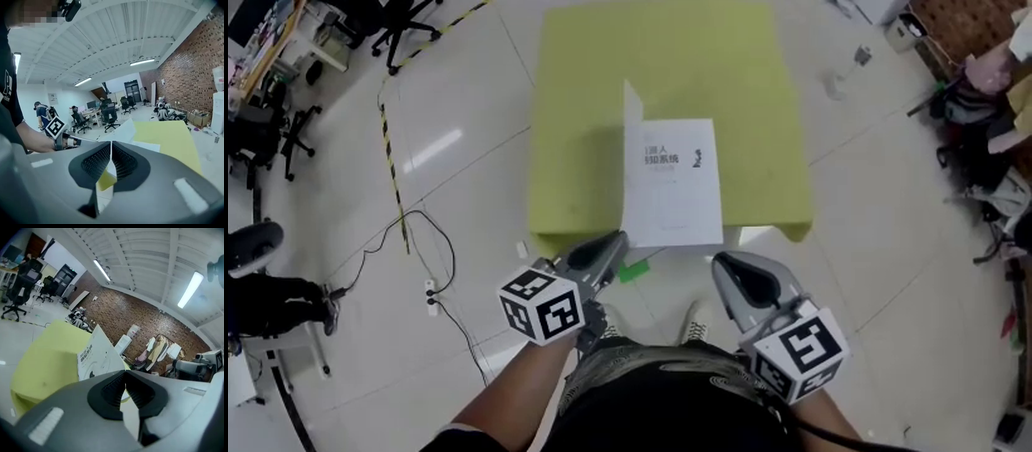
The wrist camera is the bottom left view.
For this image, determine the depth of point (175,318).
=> 5.4 ft
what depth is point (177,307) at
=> 5.3 ft
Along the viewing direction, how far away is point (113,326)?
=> 9.2 ft
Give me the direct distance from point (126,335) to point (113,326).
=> 2.8 ft
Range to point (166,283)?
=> 3.6 ft
